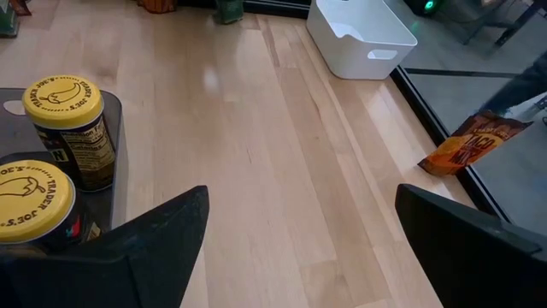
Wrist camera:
Of the packet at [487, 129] and the yellow-lidded spice jar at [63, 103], which would the gripper's fingertips have to travel farther to reach?
packet
Which way do you shift the gripper sideways to widen the gap between it and the yellow lid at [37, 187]?
right
Which direction in the image, down or up, should the yellow-lidded spice jar be moved toward the yellow lid?
down
